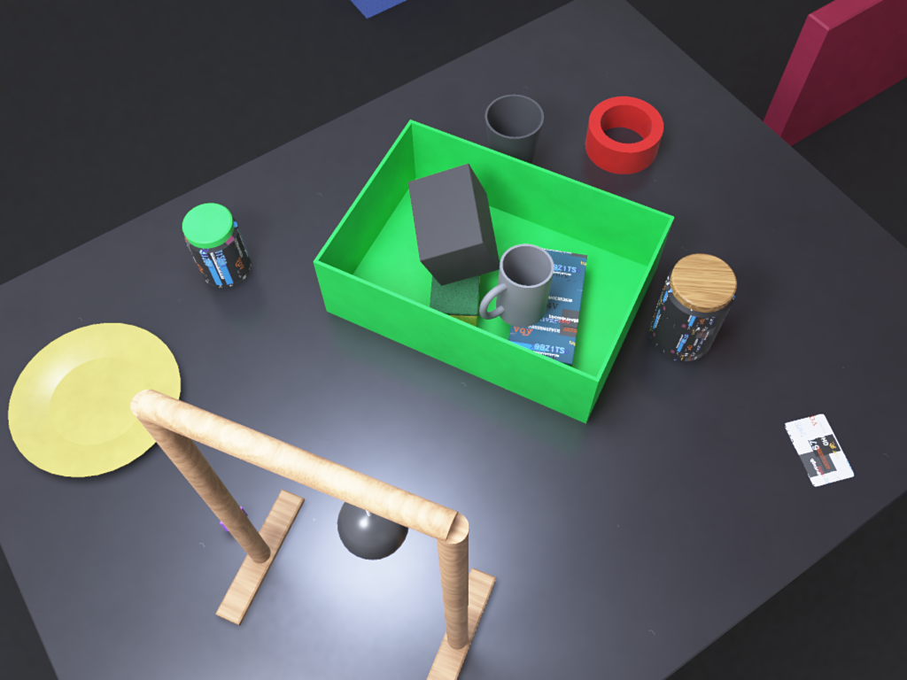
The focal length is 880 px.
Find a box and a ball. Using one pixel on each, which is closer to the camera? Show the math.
Box: pixel (453, 225), depth ≈ 108.7 cm
Ball: pixel (368, 533), depth ≈ 66.6 cm
Compare the depths: 66.6 < 108.7
Closer: ball
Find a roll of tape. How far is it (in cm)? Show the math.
Pixel: (628, 119)
Opposite edges: (614, 173), (633, 97)
Apparent span = √((633 − 614)² + (173 − 97)²) = 78 px
Real span ≈ 12.0 cm
Distance from the camera = focal length × real span / apparent span = 880 × 12.0 / 78 = 135.4 cm
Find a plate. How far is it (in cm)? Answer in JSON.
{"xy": [89, 398], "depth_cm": 113.3}
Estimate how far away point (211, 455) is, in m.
1.10
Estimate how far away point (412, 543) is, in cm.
104.1
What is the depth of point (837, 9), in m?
1.89
